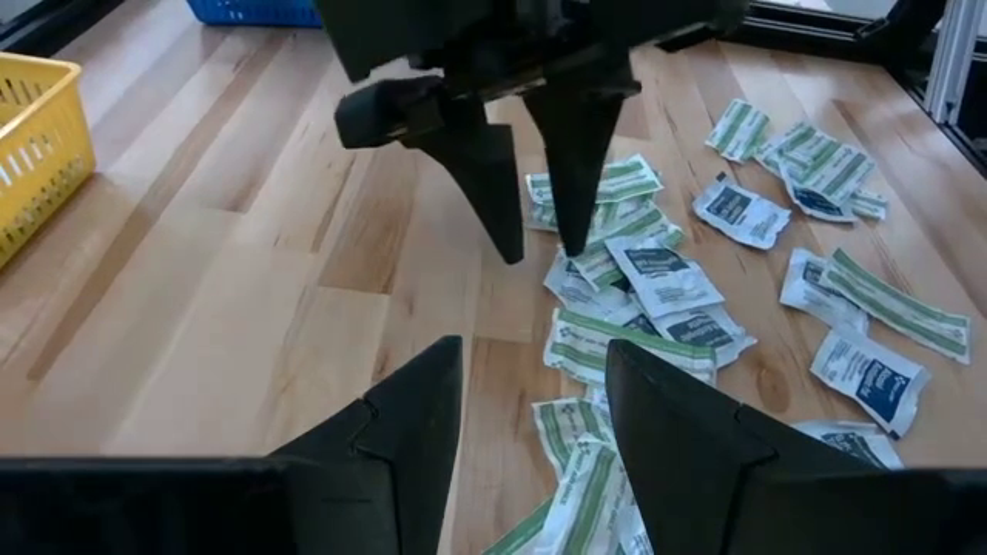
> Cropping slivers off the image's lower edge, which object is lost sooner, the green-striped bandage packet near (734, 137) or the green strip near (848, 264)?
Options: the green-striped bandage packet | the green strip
the green strip
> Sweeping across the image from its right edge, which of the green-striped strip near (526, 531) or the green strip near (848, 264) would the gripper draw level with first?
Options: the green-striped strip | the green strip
the green strip
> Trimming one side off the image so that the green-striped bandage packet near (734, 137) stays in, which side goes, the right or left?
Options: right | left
left
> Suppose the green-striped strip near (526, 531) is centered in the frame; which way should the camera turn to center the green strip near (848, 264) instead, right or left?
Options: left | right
right
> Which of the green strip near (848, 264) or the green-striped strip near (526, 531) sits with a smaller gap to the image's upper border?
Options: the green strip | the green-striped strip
the green strip
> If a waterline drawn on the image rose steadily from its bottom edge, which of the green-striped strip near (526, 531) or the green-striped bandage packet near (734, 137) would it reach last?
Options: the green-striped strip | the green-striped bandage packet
the green-striped bandage packet
